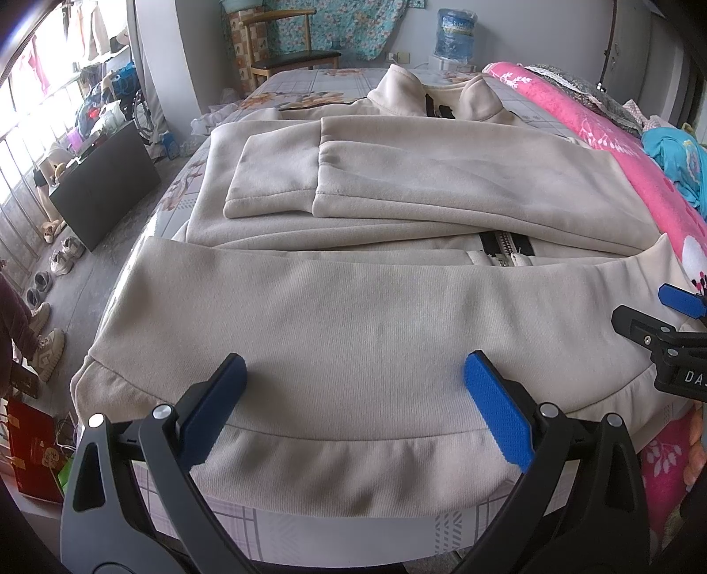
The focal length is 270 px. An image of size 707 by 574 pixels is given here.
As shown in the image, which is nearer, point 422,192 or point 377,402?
point 377,402

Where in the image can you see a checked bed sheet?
(353,526)

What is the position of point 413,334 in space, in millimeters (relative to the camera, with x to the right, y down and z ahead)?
(26, 24, 119)

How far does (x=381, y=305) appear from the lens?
127 millimetres

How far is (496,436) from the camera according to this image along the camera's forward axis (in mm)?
73

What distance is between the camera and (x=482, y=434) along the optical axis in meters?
0.09

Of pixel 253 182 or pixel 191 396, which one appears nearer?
pixel 191 396

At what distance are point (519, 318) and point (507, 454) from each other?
3.01 inches

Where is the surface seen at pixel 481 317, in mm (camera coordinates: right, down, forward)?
(61, 18, 122)

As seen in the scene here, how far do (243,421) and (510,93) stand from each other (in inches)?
26.71

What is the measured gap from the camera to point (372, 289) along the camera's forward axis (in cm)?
13.2

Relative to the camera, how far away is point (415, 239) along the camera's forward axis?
0.526ft

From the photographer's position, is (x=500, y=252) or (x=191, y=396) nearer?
(x=191, y=396)

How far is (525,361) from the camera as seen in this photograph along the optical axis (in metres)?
0.11

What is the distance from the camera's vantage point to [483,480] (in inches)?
3.09

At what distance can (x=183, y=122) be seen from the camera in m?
1.23

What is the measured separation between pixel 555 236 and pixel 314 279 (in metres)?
0.17

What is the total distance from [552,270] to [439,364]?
94 millimetres
